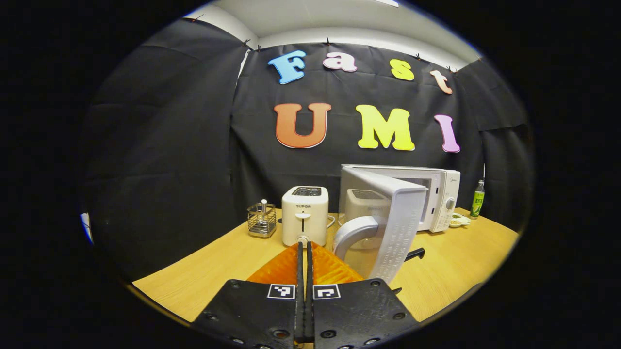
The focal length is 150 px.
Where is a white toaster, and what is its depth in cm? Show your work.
Position in the image: (304, 198)
Opposite edges: (282, 216), (327, 216)
Size in pixels = 327 - 282 = 45 px
Physical size ≈ 11.4 cm
Distance = focal length * physical size / size in pixels = 150 * 11.4 / 45 = 38.0 cm
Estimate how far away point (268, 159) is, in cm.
80.8
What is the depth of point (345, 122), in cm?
77.1
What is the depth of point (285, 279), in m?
0.08
